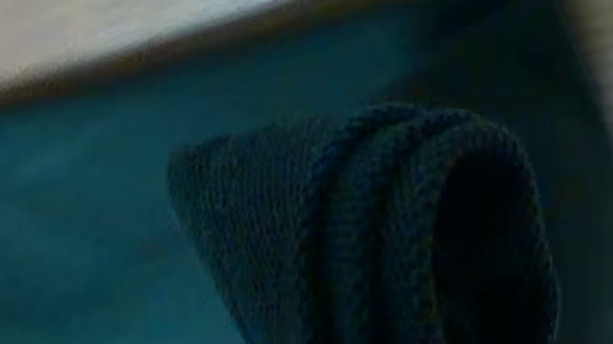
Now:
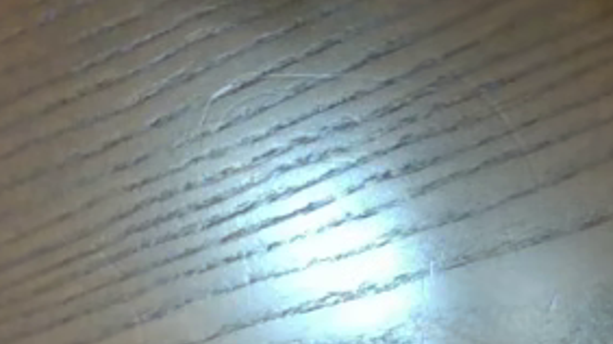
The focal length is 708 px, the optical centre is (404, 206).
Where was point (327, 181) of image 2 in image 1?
hidden
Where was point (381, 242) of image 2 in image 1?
hidden
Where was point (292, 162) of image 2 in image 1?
hidden
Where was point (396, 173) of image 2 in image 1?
hidden
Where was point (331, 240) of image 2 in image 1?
hidden
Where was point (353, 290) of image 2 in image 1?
hidden
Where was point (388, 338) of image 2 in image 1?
out of view
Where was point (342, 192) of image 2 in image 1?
hidden
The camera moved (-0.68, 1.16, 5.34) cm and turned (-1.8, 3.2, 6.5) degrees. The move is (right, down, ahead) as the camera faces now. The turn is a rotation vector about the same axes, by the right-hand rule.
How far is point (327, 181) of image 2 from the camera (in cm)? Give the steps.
Match in image 1: hidden, so can't triangulate
Depth by eye ≈ 15.4 cm
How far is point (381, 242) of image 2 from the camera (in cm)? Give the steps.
Match in image 1: hidden, so can't triangulate
Depth by eye ≈ 16.2 cm
